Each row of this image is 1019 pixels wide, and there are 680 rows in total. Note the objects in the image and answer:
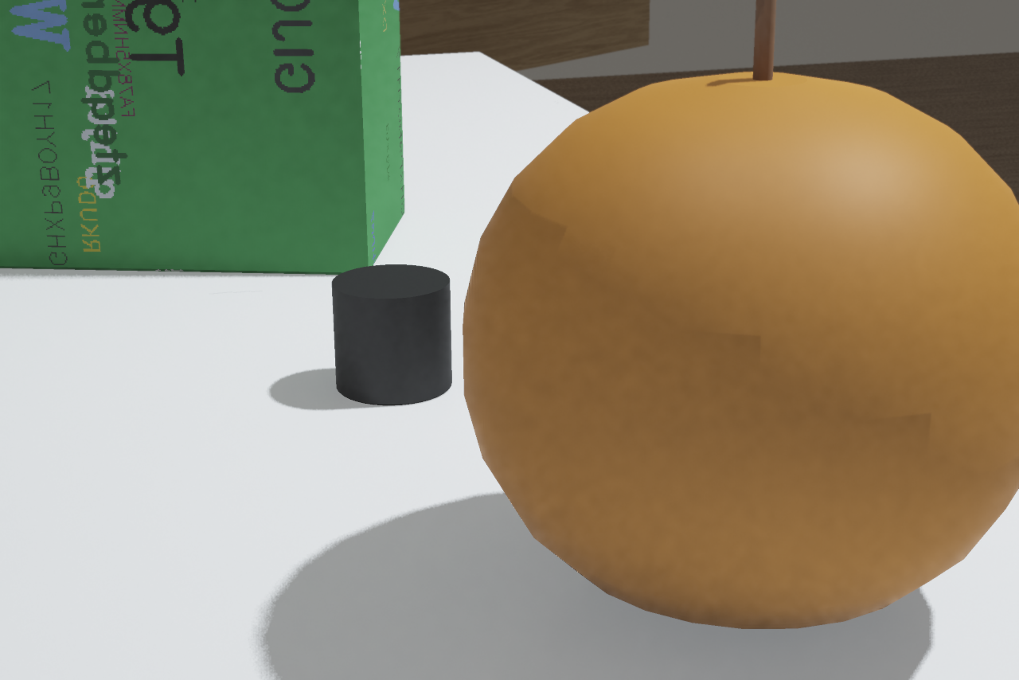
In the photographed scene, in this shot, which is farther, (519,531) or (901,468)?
(519,531)

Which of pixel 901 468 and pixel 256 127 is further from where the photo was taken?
pixel 256 127

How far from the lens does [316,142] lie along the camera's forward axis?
14.12 inches

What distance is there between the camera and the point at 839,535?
181 millimetres

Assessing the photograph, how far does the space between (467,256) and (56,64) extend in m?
0.104

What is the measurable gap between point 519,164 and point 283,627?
282mm

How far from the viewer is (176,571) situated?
0.229 m

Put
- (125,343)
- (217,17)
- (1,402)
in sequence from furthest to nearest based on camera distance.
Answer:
(217,17) > (125,343) > (1,402)

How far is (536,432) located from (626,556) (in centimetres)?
1.8

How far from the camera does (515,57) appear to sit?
16.941 ft

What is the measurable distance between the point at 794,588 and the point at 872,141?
5.3cm

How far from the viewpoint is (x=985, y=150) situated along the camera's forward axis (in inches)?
157.21

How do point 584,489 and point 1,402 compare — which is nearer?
point 584,489

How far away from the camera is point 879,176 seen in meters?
0.181

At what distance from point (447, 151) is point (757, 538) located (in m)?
0.328

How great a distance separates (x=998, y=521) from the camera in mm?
242

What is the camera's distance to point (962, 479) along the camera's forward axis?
0.183 m

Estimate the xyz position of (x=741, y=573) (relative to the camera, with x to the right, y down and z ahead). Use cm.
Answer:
(2.7, 2.7, 18.5)

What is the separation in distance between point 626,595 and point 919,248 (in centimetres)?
5.7

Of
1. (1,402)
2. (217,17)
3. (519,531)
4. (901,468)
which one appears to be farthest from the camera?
(217,17)

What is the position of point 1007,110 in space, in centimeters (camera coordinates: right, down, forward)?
(141.3, -65.2, 449.6)

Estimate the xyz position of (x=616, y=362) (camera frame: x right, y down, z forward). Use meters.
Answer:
(0.012, 0.003, 0.180)

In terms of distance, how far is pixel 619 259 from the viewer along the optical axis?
0.181m
